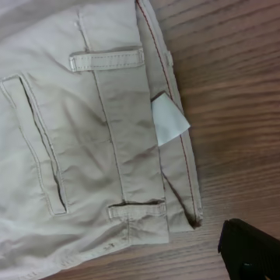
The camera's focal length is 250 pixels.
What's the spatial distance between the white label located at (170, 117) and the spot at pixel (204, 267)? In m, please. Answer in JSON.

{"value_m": 0.177}

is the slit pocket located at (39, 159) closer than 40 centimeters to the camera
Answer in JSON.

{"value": true}

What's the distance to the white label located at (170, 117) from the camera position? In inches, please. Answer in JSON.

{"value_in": 8.9}

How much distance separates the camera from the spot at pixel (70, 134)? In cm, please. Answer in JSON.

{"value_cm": 23.2}

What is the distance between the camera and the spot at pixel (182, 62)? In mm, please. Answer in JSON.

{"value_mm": 218}

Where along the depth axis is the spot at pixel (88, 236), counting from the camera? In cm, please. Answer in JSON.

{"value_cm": 25.8}

